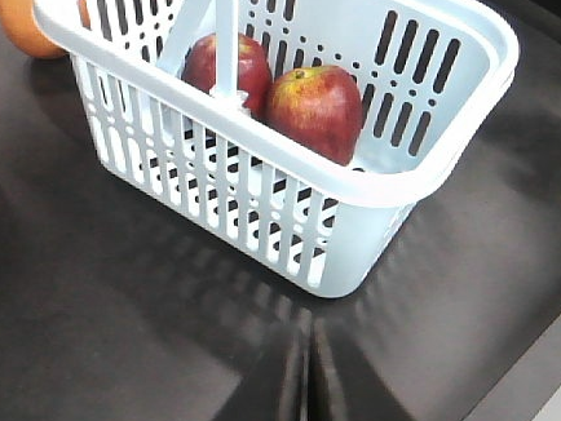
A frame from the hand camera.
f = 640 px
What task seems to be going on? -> Handling fruit with a basket
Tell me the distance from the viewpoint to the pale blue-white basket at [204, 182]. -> 15.9 inches.
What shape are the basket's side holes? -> Long rounded slots
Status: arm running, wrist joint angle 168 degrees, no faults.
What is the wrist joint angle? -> The wrist joint angle is 168 degrees.
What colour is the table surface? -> Dark grey or black
